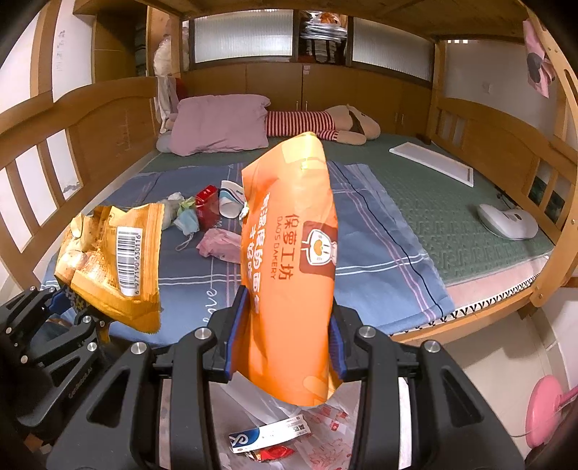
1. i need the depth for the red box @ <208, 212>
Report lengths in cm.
47.2
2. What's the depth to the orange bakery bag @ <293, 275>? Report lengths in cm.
8.9
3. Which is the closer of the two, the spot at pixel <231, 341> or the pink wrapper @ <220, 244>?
spot at pixel <231, 341>
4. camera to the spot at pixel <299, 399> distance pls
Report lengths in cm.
7.4
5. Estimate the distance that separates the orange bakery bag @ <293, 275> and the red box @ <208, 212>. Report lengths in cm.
42.7
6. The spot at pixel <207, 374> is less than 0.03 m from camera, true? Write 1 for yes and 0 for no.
0
